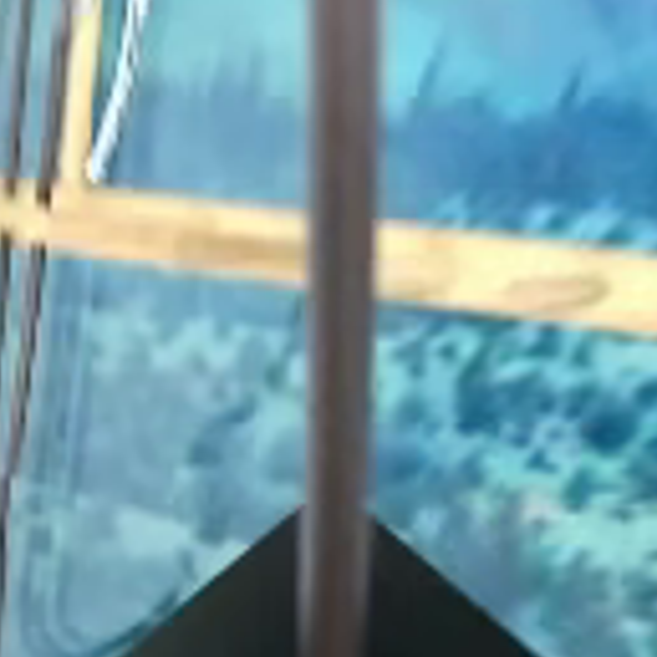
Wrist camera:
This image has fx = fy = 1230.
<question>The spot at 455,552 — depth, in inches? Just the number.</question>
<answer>14.9</answer>
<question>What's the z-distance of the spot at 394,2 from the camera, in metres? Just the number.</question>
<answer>0.401</answer>
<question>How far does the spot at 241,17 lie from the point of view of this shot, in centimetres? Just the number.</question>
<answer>42.3</answer>
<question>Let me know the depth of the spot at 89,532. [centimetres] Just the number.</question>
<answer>44.5</answer>
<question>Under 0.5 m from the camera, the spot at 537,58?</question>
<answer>yes</answer>
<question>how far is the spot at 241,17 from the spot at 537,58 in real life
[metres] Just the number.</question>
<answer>0.105</answer>
